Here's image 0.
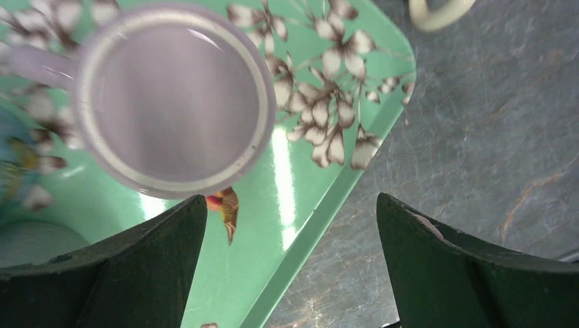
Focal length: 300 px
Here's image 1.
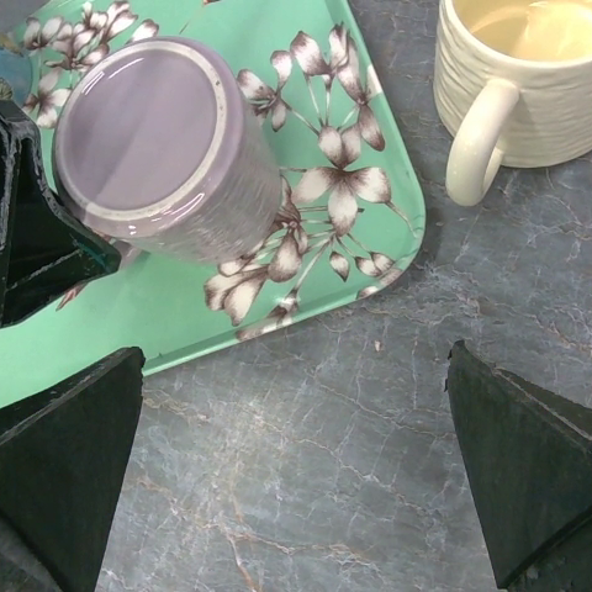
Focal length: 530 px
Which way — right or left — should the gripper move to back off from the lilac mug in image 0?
Right.
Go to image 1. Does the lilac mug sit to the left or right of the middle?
Left.
